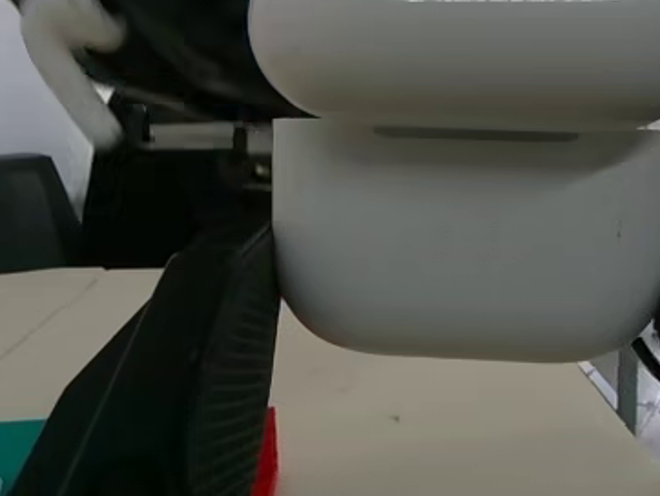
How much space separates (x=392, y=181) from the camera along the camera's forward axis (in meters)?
0.084

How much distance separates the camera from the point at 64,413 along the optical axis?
0.218ft

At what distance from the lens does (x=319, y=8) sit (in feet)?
0.234

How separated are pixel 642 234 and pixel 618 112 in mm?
16

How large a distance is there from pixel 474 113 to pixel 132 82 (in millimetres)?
113

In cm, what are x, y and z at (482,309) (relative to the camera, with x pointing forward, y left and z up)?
(8.5, -1.8, -0.7)

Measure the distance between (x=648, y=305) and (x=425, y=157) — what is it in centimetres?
3.1

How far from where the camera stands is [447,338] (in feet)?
0.289

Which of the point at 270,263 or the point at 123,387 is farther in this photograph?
the point at 270,263

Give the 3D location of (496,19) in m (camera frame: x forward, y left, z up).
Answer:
(0.068, -0.016, 0.022)

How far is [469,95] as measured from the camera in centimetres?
7.3

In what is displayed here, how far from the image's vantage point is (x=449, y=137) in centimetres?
8.1

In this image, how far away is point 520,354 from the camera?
8.6 cm

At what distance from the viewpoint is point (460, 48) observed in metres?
0.069

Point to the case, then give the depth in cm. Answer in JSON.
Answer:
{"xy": [474, 230], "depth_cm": 8.4}
